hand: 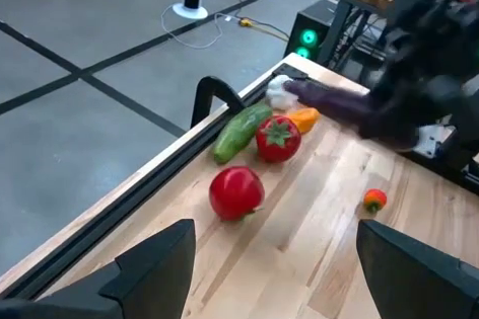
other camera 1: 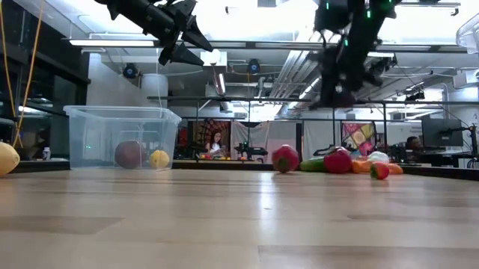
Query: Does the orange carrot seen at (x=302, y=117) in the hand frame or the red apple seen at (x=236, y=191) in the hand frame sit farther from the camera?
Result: The orange carrot
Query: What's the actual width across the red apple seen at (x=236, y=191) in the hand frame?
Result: Approx. 6.8 cm
